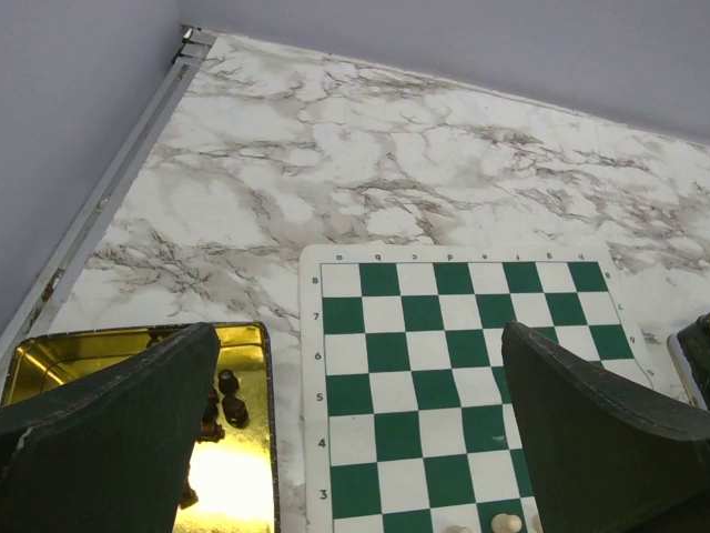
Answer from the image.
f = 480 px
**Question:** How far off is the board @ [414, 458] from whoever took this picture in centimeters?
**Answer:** 38.0

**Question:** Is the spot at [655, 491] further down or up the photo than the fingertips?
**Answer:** down

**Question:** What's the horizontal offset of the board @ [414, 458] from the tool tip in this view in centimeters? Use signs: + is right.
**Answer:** 3.4

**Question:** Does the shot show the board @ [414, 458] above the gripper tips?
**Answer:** no

